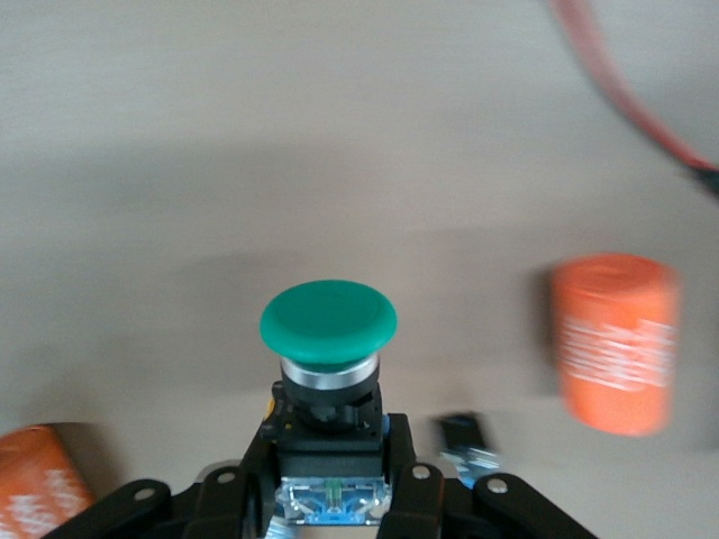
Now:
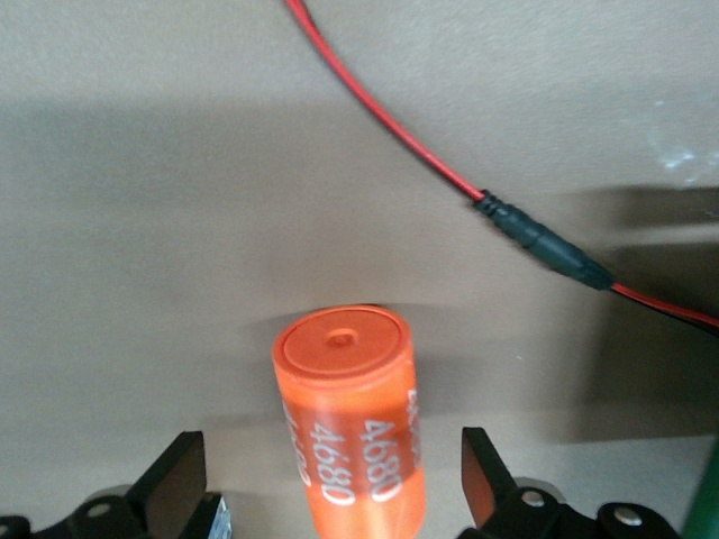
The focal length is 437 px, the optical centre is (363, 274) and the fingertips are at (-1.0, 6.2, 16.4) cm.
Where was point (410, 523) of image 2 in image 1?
[663, 415]
